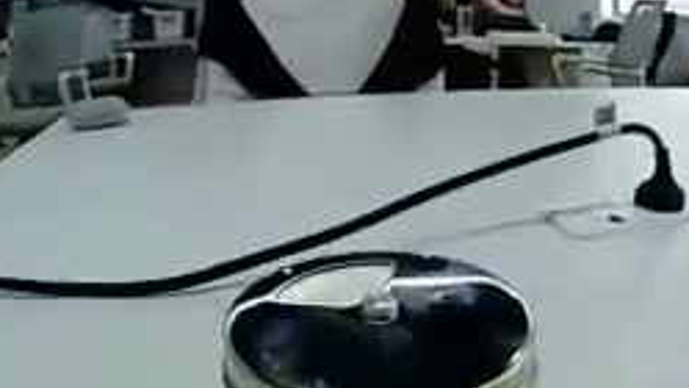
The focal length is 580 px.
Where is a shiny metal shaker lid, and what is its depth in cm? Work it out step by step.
Location: (358, 353)
Endpoints: (225, 354), (532, 354)
Size in pixels = 532 - 225 = 307 px
Actual size: about 4.5 cm
Depth = focal length * actual size / size in pixels = 580 * 4.5 / 307 = 8.5 cm
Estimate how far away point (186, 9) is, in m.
4.394
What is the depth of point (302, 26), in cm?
105.0
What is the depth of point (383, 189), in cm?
42.9
